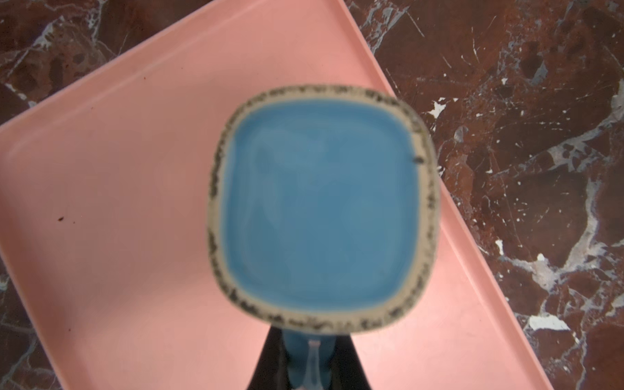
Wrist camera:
The surface at x=454, y=90 is how far from the camera, in centimeters? Reply in plain English.
16.2 centimeters.
i need the depth for the surface at x=108, y=10
Use centimeters. Reply in plain English.
Its depth is about 17.0 centimeters.
what is distance of the surface at x=86, y=108 to the camera
Use centimeters. Reply in plain English.
It's roughly 16.5 centimeters from the lens.
Estimate the camera's range to the surface at x=506, y=238. Use centimeters. Reply in plain English.
Around 15.9 centimeters.
the surface at x=223, y=327 further than 20 centimeters from cam
nope
In this picture, how far from the camera is the surface at x=133, y=329, in centimeters? Reply in plain English.
Around 16.2 centimeters.
what is distance between the surface at x=86, y=108 and the surface at x=300, y=77
Use centimeters. Reply in plain English.
About 15.2 centimeters.
What is the true 3D distance from the surface at x=223, y=327 to the surface at x=454, y=90, in centimeters? Reply in plain English.
About 22.3 centimeters apart.
